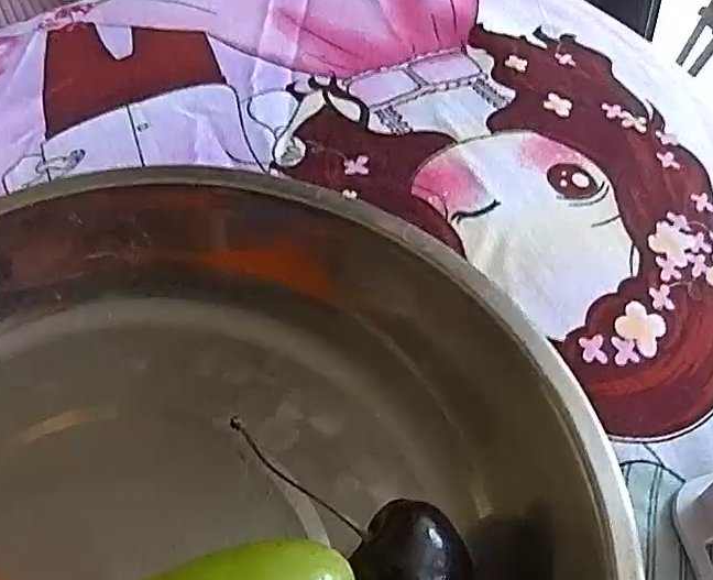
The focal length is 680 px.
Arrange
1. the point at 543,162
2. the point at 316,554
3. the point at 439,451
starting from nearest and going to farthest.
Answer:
1. the point at 316,554
2. the point at 439,451
3. the point at 543,162

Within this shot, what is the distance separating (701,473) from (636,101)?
0.17 meters

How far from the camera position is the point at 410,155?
0.24 m

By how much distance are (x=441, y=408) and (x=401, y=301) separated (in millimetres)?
29

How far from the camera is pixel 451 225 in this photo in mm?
216

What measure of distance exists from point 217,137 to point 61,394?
12.2cm

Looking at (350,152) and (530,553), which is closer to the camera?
(530,553)

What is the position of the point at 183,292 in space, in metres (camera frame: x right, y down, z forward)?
(-0.050, 0.000, 0.194)

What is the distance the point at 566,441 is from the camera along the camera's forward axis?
0.461 ft

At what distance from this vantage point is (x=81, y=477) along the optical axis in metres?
0.16

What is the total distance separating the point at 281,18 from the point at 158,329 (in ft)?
0.66

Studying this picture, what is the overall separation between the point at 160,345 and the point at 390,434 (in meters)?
0.07

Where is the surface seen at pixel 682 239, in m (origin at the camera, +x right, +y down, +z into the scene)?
(0.115, -0.023, 0.218)

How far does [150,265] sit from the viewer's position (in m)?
0.19

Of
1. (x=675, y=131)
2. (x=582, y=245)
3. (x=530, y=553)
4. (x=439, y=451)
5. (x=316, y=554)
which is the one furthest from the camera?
(x=675, y=131)

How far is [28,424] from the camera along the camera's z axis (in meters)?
0.17

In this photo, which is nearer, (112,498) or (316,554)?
(316,554)

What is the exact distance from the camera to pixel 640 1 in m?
0.75

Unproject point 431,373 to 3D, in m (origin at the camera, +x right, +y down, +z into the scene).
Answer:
(0.019, 0.021, 0.171)

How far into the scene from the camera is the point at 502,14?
1.052 feet

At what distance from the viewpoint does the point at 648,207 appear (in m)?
0.23

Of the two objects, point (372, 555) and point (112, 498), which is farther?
point (112, 498)
